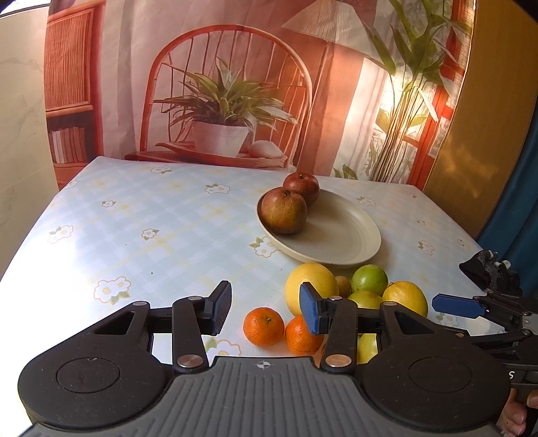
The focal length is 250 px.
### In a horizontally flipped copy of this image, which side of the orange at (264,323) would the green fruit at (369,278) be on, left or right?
Left

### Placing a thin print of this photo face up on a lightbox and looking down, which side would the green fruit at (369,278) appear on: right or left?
Right

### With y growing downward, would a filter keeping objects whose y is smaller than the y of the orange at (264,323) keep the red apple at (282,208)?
Yes

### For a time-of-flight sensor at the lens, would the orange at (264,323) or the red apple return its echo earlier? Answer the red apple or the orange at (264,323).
The orange

